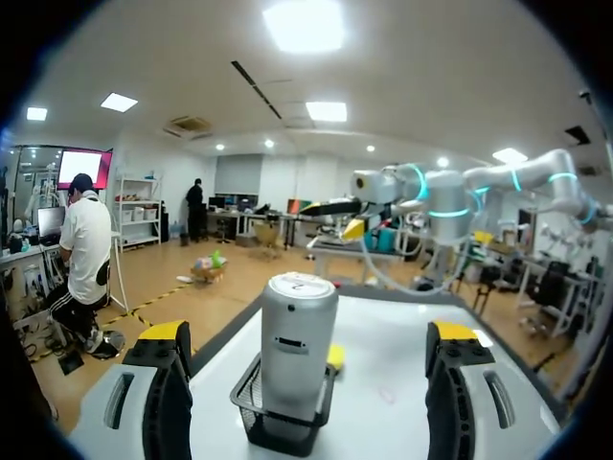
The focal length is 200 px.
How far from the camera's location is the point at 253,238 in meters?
4.483

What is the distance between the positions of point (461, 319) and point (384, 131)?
3.696 m

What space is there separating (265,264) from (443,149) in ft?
13.673

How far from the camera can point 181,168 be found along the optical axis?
4244mm

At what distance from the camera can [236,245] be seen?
14.938ft

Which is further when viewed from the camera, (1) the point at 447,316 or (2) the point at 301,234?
(2) the point at 301,234

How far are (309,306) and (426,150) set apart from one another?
4.545 metres

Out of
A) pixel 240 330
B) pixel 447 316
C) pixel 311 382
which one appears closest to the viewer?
pixel 311 382

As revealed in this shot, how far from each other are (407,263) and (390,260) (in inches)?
131.35

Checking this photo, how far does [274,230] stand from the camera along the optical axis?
3.589 metres

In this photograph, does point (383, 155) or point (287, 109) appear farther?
point (383, 155)

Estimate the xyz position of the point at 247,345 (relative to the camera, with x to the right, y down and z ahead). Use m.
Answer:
(-0.114, 0.193, 0.313)

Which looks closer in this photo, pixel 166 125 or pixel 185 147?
pixel 166 125

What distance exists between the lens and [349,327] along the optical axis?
41.7cm

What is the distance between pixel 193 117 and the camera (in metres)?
2.780

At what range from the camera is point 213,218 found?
5.032m

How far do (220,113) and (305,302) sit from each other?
3822 mm

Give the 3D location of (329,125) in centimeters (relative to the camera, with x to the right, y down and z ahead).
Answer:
(32.5, -208.3, 334.6)

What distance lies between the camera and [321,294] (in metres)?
0.117

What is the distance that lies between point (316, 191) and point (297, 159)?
3.204 ft

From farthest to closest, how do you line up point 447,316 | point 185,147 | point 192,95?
point 185,147 → point 192,95 → point 447,316

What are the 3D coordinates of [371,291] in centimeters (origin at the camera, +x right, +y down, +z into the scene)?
(19.8, 18.0, 63.7)

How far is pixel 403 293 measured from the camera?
62.7 cm
